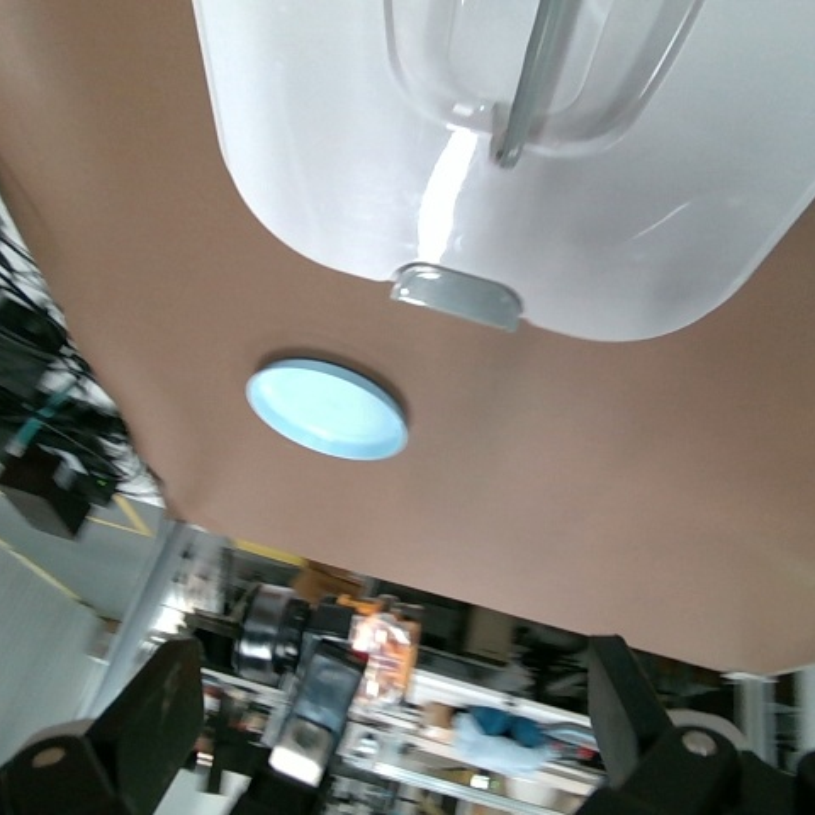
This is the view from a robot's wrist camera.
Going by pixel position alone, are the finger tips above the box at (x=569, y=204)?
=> No.
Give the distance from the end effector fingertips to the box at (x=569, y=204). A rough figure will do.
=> ~19 centimeters.
